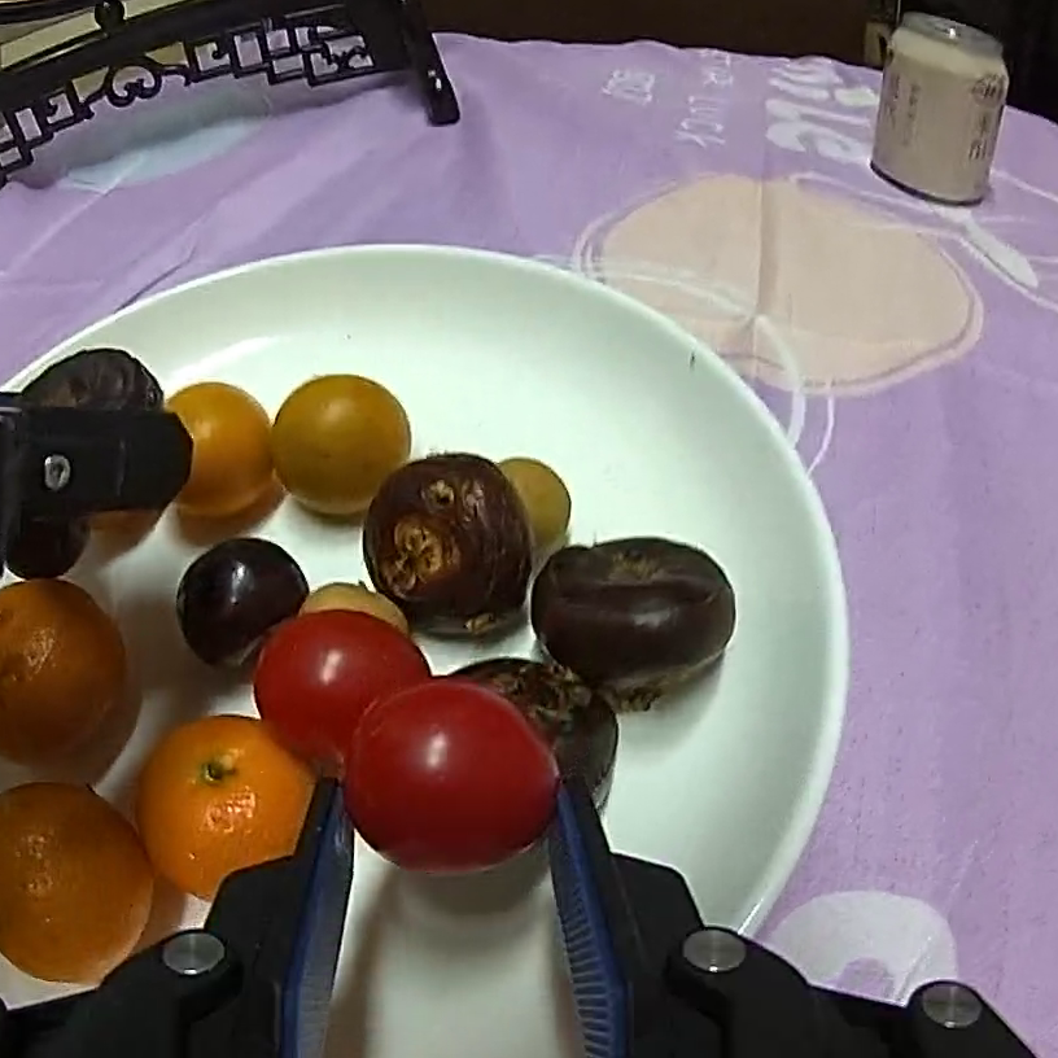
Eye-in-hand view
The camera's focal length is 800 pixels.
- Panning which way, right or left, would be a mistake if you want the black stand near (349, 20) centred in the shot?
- right
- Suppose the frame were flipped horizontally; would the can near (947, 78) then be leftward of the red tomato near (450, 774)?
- yes
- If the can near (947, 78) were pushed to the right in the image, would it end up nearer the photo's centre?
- no
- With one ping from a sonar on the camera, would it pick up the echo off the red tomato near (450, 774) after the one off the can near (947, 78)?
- no
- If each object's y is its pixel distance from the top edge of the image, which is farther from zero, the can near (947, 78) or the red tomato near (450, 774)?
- the red tomato
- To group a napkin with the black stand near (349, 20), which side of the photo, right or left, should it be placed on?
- left
